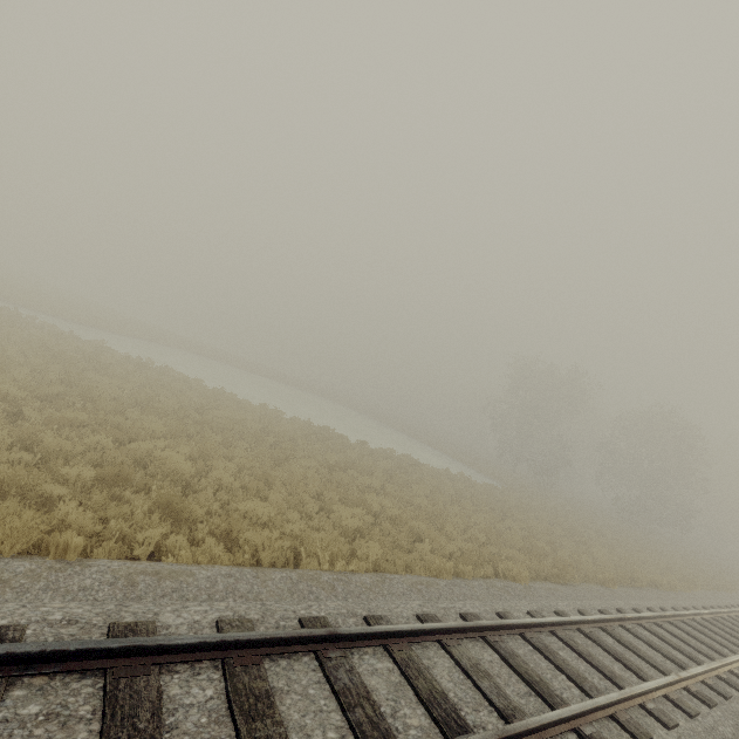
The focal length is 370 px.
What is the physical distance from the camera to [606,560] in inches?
622

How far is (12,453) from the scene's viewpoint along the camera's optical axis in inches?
266

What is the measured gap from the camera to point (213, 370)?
3466 centimetres

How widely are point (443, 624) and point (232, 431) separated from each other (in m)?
10.8

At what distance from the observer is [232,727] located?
3.26 m

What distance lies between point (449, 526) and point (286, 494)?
5428mm

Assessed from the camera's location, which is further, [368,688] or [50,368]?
[50,368]

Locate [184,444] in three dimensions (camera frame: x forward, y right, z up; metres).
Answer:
(10.53, -5.21, -2.14)

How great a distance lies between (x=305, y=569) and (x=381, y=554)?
2.36 m

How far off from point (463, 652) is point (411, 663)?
1.11 metres

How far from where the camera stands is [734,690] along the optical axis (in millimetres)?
8030

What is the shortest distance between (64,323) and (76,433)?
24030 mm

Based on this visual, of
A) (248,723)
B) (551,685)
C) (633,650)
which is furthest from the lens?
(633,650)

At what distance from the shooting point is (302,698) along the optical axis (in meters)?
3.82

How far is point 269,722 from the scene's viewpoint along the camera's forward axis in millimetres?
3384

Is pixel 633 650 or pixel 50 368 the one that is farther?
pixel 50 368

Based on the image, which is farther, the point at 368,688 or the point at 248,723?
the point at 368,688

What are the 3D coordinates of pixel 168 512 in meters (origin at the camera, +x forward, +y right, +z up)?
(6.91, -3.72, -2.66)

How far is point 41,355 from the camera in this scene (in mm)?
13604

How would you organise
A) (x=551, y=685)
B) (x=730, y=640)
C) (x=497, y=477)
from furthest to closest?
(x=497, y=477), (x=730, y=640), (x=551, y=685)

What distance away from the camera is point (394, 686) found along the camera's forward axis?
14.5 feet

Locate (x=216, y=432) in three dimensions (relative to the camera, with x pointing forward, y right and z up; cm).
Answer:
(1360, -557, -233)
